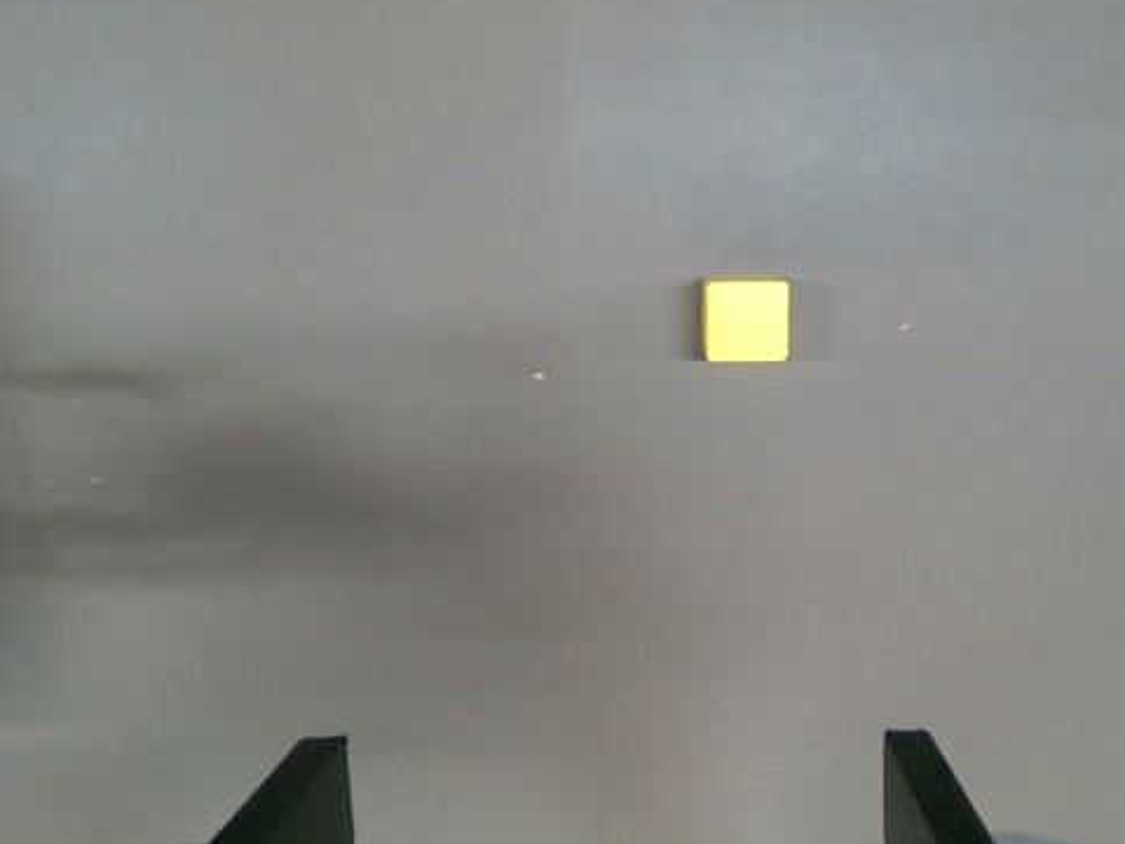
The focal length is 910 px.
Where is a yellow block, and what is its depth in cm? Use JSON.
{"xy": [748, 310], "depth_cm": 56.2}
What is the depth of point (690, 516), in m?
0.639
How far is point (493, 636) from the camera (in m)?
0.658
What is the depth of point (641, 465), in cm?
63.0
